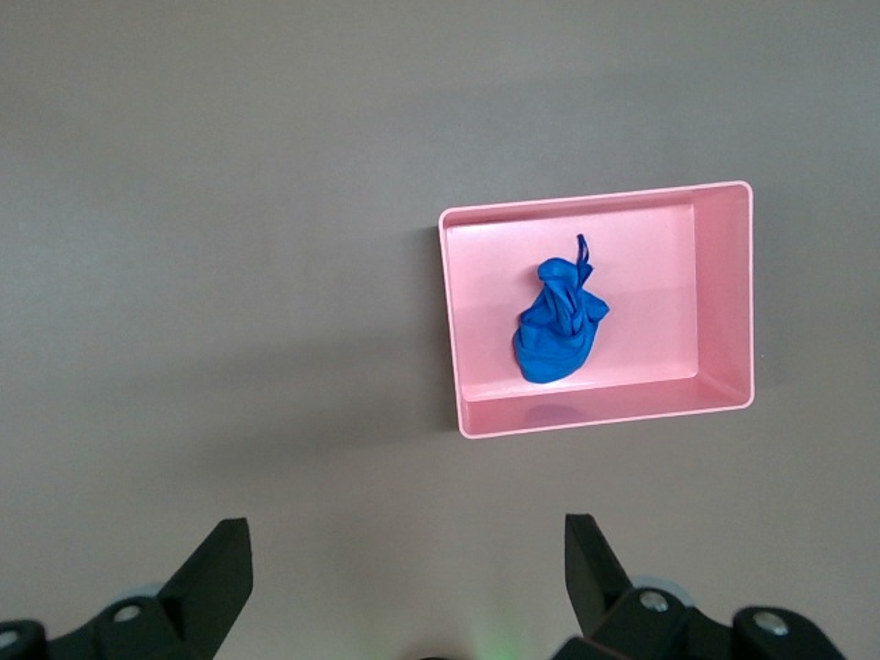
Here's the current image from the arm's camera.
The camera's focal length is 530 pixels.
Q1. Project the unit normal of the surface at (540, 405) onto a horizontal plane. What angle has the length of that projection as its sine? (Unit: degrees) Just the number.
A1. 83

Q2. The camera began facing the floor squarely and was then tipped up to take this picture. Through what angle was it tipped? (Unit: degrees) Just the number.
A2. 9

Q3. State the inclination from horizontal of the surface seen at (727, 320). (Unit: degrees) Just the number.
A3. 85

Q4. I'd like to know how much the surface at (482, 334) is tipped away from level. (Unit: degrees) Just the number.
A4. 1

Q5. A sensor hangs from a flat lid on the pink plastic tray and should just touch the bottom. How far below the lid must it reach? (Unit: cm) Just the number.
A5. 9

